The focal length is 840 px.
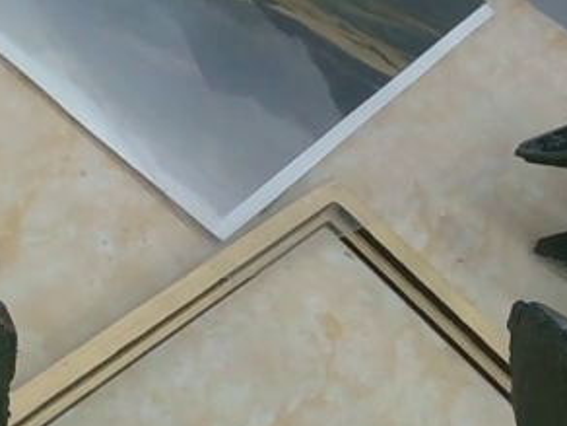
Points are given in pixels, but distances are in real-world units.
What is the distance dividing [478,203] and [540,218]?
0.165 ft

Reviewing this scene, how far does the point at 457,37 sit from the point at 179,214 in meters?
0.325

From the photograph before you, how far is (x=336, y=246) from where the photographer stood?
561 millimetres

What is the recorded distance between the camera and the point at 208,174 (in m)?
0.562

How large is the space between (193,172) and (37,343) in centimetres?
15.9

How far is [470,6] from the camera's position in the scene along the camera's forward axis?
0.762 m

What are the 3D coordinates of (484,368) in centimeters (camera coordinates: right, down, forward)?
(12.6, 9.8, 53.1)

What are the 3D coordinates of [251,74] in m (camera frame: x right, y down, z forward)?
(-0.024, -0.103, 0.630)

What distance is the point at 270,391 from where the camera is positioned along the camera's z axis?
0.484 m

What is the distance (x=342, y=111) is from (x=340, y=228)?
11.2 centimetres

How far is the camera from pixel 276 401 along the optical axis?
48.2cm

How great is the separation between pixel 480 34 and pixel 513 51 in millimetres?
33

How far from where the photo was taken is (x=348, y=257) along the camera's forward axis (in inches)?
21.95

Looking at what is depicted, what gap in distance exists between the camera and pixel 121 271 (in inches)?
19.82

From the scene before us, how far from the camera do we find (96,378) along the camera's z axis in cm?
45.1

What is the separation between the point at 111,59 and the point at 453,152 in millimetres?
265

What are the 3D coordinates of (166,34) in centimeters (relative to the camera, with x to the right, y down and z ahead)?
(-8.9, -13.5, 63.2)

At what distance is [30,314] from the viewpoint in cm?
47.0
